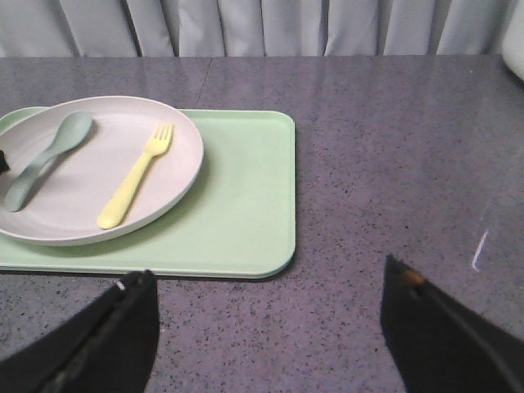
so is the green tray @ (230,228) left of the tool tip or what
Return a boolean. true
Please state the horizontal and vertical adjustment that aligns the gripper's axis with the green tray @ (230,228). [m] left 0.032 meters, down 0.098 meters
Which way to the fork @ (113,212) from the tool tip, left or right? left
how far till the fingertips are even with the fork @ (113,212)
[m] 0.261 meters
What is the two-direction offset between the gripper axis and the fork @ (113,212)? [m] left 0.147 meters, down 0.091 meters
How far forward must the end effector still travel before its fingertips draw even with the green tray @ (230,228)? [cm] 24.0 centimeters
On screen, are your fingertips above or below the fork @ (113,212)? below
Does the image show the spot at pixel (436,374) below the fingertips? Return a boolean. true
